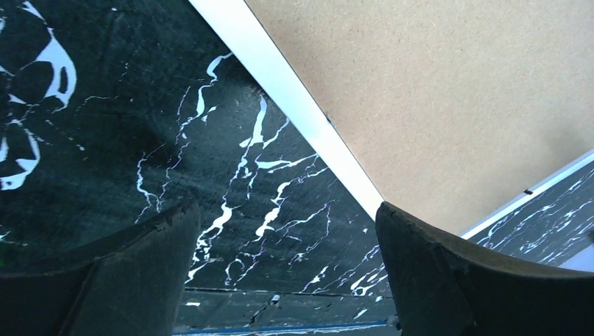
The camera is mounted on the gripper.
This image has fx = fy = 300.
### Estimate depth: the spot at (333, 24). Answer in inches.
5.1

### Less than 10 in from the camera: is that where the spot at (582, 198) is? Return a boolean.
False

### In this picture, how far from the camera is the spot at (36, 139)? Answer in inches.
5.2

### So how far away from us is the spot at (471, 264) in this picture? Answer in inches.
2.8

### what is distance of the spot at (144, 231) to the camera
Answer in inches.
3.9

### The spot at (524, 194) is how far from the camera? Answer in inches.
12.0

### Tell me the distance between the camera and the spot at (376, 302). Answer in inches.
15.4

